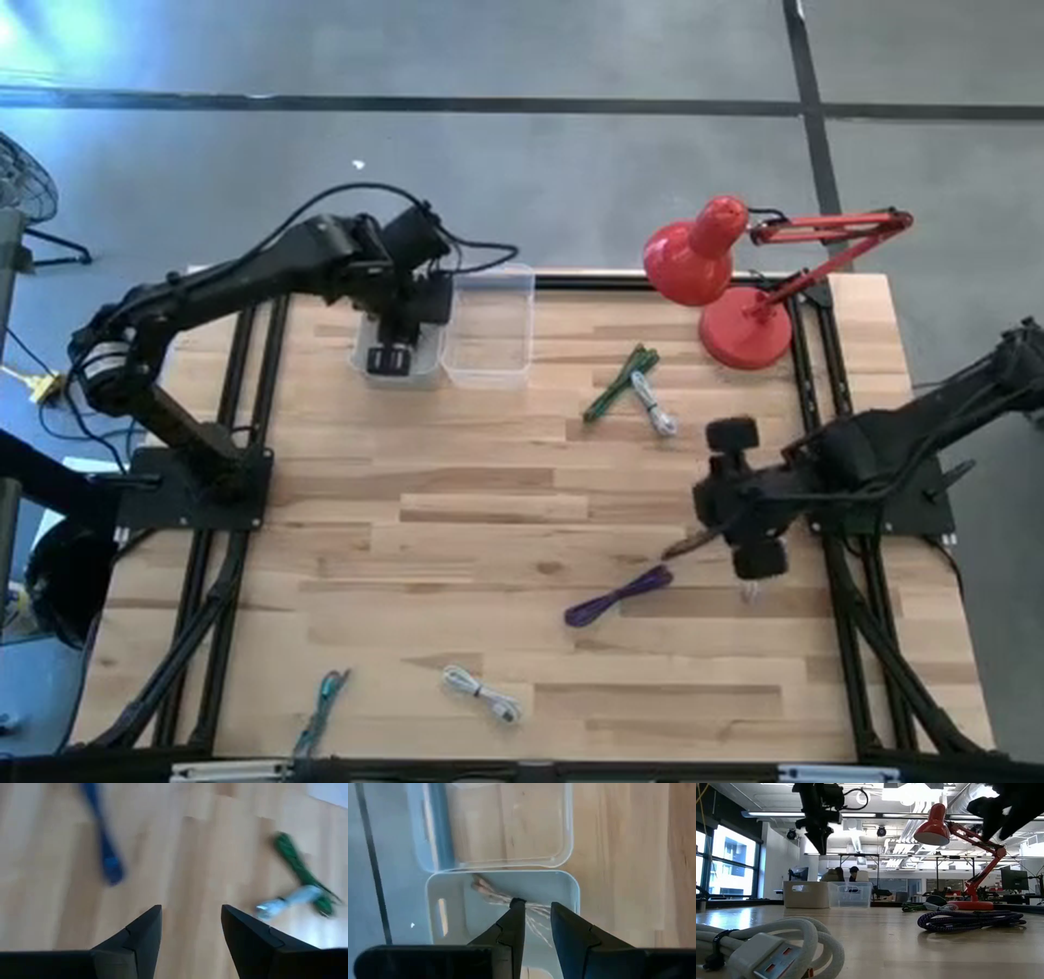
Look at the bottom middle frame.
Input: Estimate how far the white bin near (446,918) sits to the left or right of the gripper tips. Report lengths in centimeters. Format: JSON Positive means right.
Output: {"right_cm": -12.7}
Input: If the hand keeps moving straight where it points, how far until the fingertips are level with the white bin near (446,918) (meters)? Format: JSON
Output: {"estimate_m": 0.134}
